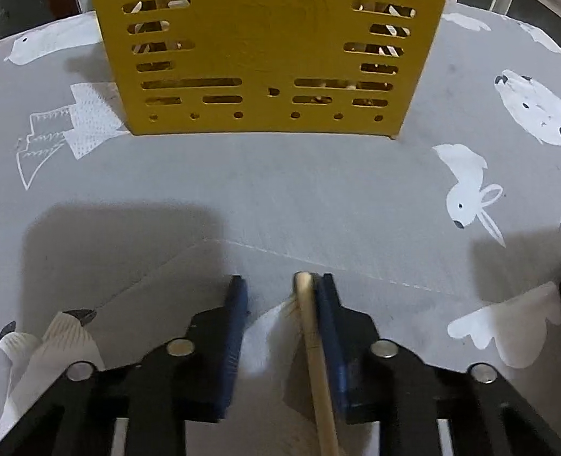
Say the depth of the wooden stick at (325, 410). Reply in plain English.
Estimated at 4.0 inches.
Check the photo: how much farther is pixel (109, 112) than pixel (347, 404)? Reply in plain English.
4.0 inches farther.
Who's closer to the camera, the yellow slotted utensil holder at (267, 17) or pixel (147, 229)? Reply in plain English.
Going with the yellow slotted utensil holder at (267, 17).
How far does pixel (456, 14) lie from the point of view of this shot? Reply in plain English.
About 10.6 inches.
I need the actual distance from the wooden stick at (325, 410) to the yellow slotted utensil holder at (267, 17), not the on-screen one. Reply in plain English.
Estimated: 5.8 inches.
